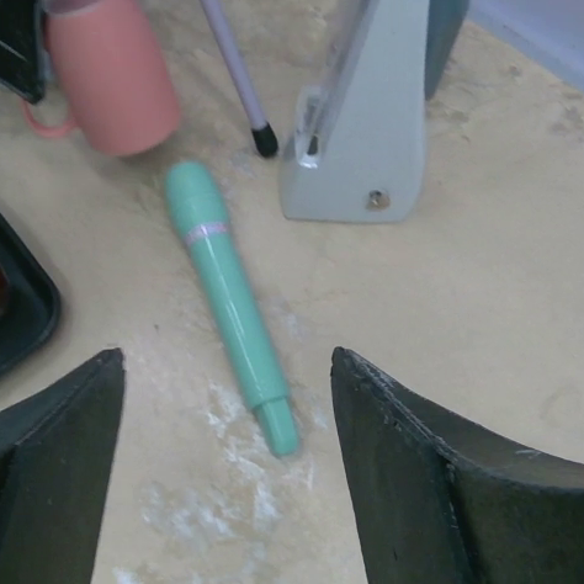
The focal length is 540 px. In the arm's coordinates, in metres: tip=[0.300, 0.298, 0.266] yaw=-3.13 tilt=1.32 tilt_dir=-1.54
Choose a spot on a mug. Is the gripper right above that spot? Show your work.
Mug: pixel (111, 73)
Going straight down, the gripper lands at: (247, 508)
Error right in the image ≈ -0.086 m
Error up in the image ≈ 0.267 m
Image right, in the arm's axes = (cos(yaw), sin(yaw)) = (cos(-3.13), sin(-3.13)) = (-1.000, -0.012)
Image up, in the arm's axes = (-sin(yaw), cos(yaw)) = (0.012, -1.000)
Move = error right * image right + error up * image up = -0.086 * (-1.000, -0.012) + 0.267 * (0.012, -1.000) = (0.089, -0.266) m
Target = tip + move = (0.300, 0.298) + (0.089, -0.266) = (0.389, 0.032) m
Length of the move = sqrt(0.089^2 + (-0.266)^2) = 0.280 m
Lined up (within 0.02 m)? 0.280 >= 0.02, so no
